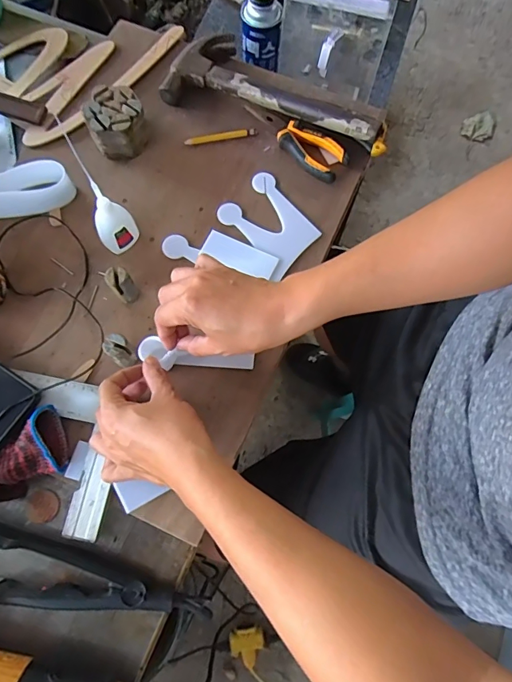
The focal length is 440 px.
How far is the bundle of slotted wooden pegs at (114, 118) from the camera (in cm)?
57.1
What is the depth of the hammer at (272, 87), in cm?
59.4
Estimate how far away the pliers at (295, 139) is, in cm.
58.3
